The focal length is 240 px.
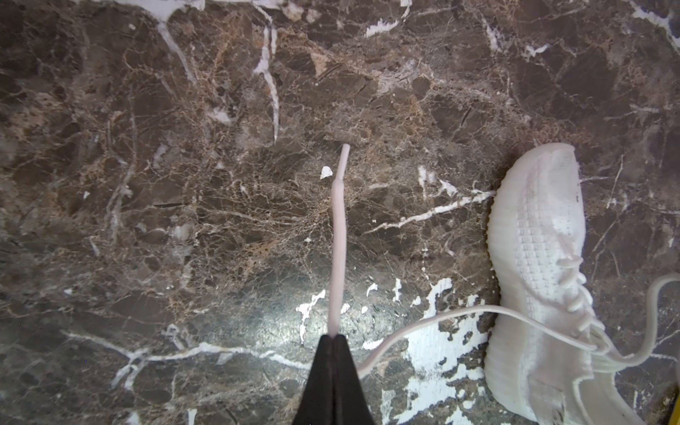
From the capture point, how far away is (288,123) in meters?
0.176

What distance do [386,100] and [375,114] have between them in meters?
0.014

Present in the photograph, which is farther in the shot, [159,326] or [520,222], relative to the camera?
[520,222]

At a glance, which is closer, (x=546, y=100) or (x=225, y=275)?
(x=225, y=275)

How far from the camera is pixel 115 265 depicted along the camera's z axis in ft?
0.532

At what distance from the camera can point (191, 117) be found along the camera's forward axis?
16.2 cm

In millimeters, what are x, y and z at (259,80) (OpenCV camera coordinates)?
(-50, -87, 168)

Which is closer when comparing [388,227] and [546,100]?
[388,227]

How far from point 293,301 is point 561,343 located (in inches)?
8.60

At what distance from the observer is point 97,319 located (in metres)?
0.164

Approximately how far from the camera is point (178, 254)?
0.170 m

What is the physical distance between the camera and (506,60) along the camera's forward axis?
21.1 cm

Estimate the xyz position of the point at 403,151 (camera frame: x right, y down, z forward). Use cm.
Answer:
(6.1, -4.7, 19.9)

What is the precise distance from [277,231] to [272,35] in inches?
5.11

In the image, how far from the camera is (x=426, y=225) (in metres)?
0.213

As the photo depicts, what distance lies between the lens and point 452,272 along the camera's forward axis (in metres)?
0.226

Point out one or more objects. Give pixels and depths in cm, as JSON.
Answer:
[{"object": "white sneaker", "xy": [541, 258], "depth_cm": 19.5}, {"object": "marbled tabletop", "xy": [184, 184], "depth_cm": 16.6}]

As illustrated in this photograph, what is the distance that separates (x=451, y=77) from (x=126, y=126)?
24.5 centimetres
